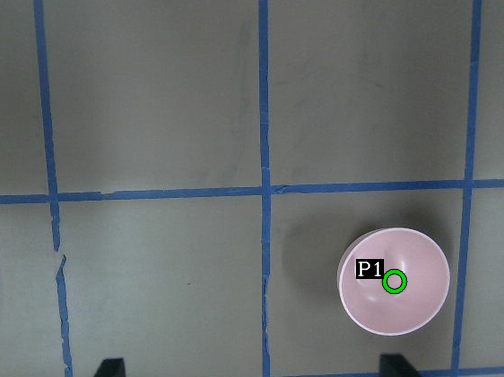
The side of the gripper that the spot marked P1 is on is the right.
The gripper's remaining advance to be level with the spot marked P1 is 13.0 inches.
